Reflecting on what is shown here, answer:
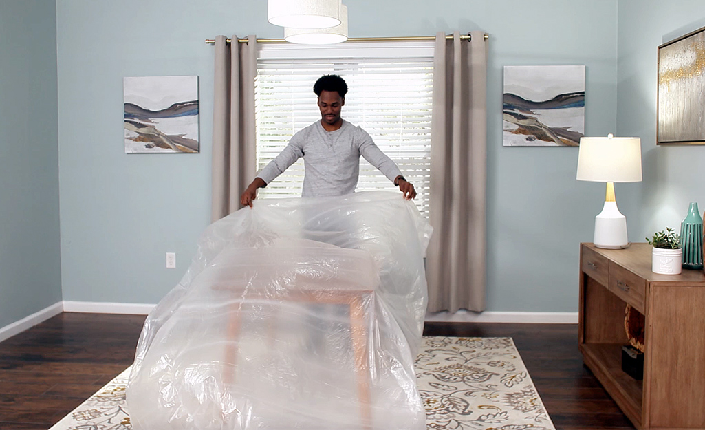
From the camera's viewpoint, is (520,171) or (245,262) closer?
(245,262)

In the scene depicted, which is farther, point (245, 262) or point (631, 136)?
point (631, 136)

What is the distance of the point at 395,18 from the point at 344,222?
2.00 meters

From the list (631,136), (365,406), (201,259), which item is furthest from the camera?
(631,136)

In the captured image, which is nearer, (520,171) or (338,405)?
(338,405)

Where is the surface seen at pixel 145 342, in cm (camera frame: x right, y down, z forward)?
(-81, 50, 248)

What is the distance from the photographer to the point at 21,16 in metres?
4.18

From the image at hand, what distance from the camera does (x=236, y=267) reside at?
99.6 inches

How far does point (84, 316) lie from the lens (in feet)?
15.0

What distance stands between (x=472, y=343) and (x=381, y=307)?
1.59 metres

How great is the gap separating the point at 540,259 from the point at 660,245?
1.67m

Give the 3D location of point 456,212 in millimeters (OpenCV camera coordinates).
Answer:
(694, -18, 4254)

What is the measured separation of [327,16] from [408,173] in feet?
6.65

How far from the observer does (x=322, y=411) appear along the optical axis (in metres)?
2.34

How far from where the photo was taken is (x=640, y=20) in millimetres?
3838

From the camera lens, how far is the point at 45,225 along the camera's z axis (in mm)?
4520

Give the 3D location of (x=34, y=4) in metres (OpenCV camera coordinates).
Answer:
(-2.15, -1.42, 4.30)

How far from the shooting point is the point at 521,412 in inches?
111

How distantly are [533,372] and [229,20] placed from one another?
304 cm

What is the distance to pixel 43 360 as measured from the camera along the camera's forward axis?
11.7ft

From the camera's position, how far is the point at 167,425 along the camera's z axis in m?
2.30

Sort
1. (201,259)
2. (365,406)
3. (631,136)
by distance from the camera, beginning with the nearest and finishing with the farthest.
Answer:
(365,406), (201,259), (631,136)

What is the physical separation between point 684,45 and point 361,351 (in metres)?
2.25
